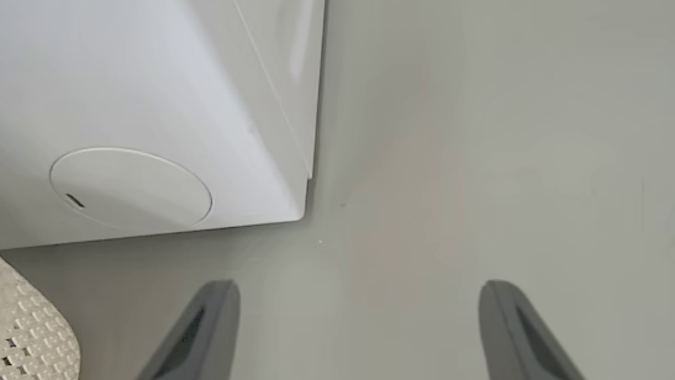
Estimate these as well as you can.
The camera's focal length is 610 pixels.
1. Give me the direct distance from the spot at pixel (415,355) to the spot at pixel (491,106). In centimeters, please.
20.6 cm
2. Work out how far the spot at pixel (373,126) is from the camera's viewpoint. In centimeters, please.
49.4 cm
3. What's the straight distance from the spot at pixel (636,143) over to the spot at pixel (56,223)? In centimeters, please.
43.7 cm
